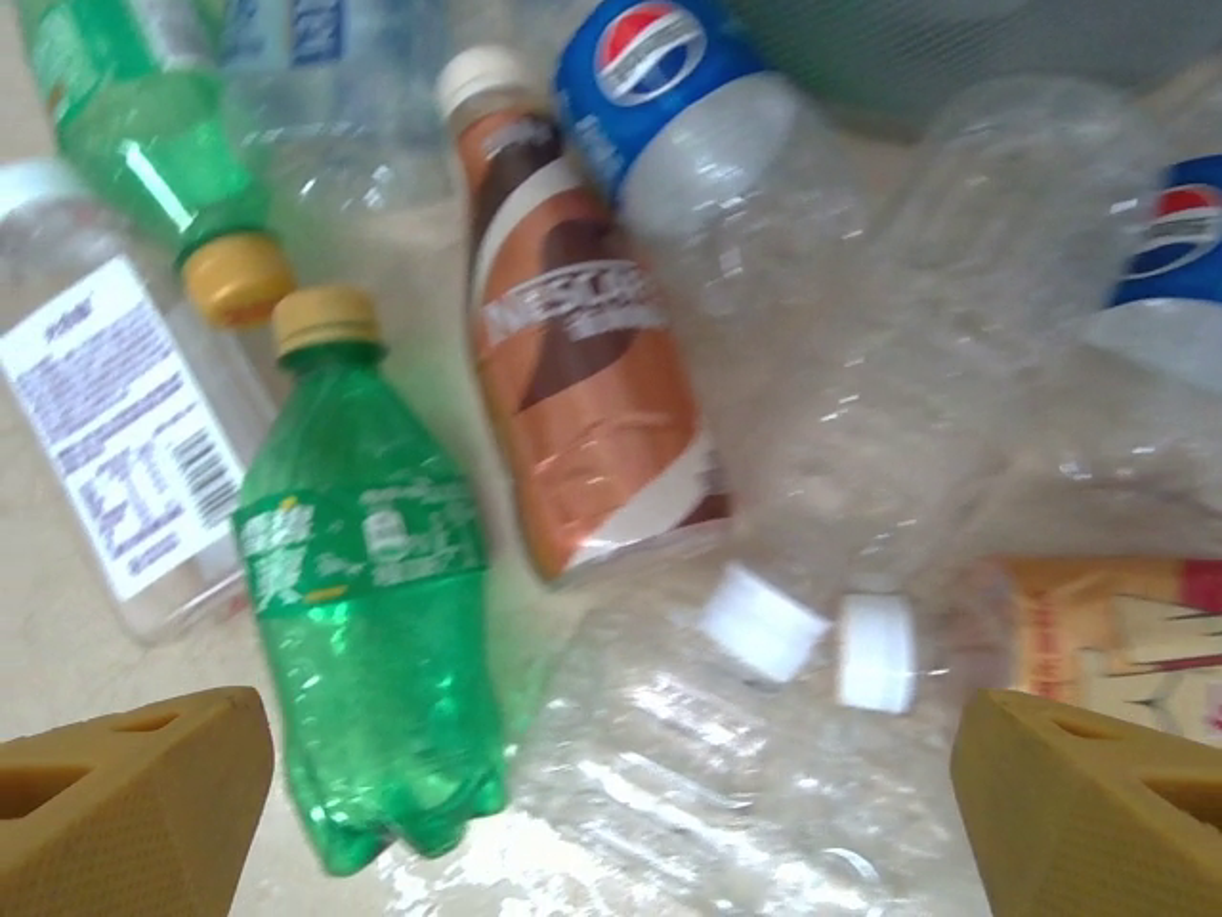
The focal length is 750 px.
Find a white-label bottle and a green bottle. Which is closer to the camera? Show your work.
White-label bottle: pixel (117, 430), depth ≈ 22.5 cm
Green bottle: pixel (371, 629), depth ≈ 19.9 cm
Depths: 19.9 < 22.5
Answer: green bottle
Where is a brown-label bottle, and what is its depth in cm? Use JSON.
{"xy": [594, 402], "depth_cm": 18.6}
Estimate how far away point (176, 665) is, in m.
0.261
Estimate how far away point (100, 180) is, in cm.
22.4
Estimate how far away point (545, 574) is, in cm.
19.2
